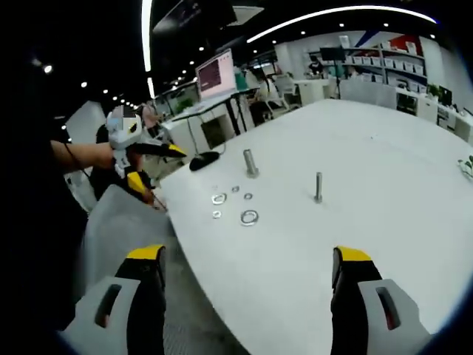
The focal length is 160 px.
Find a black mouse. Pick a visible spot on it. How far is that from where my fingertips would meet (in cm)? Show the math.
Where the fingertips would meet: pixel (247, 252), depth ~ 12.5 cm
Black mouse: pixel (202, 159), depth ~ 51.4 cm
Forward = object depth - fingertip depth = 51.4 - 12.5 = 38.9 cm
Right of the fingertips ~ -13.7 cm
Down from the fingertips ~ -13.4 cm
Straight-line distance = sqrt(forward**2 + right**2 + down**2) = sqrt(38.9**2 + (-13.7)**2 + (-13.4)**2) = 43.4 cm
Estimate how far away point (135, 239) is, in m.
0.223
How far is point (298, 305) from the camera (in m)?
0.140
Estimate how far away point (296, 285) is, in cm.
16.3
